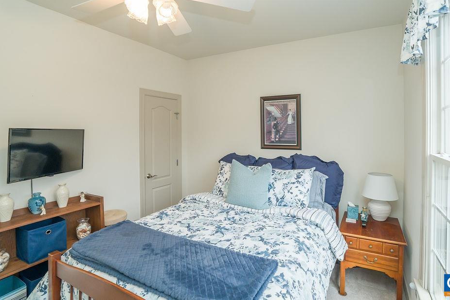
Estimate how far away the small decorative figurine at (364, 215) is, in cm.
225.0
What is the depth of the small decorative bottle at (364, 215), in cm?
225.0
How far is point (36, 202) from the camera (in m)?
1.969
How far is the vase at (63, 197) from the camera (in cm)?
220.0
